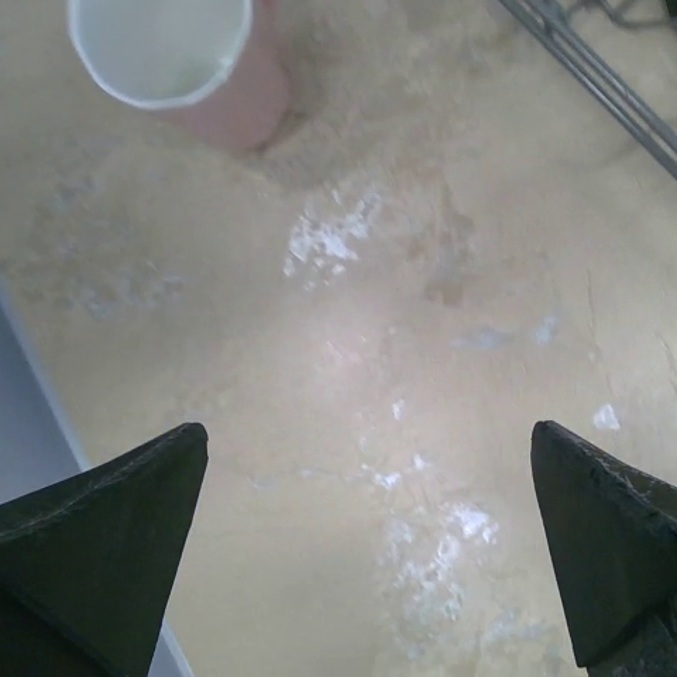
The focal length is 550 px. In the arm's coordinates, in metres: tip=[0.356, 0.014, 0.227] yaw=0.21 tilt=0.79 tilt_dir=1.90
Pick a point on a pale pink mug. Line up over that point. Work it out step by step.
Pale pink mug: at (195, 62)
Spot straight below the gripper: (417, 365)
Offset right in the picture ≈ -0.139 m
Offset up in the picture ≈ 0.189 m
Picture right, in the arm's axes = (cos(yaw), sin(yaw)) = (cos(0.21), sin(0.21)) = (0.978, 0.208)
Picture up, in the arm's axes = (-sin(yaw), cos(yaw)) = (-0.208, 0.978)
Move = offset right * picture right + offset up * picture up = -0.139 * (0.978, 0.208) + 0.189 * (-0.208, 0.978) = (-0.175, 0.156) m
New position = tip + move = (0.356, 0.014) + (-0.175, 0.156) = (0.181, 0.170) m
Distance to move = sqrt((-0.175)^2 + 0.156^2) = 0.234 m
Lined up before the move (within 0.02 m)? 0.234 >= 0.02, so no
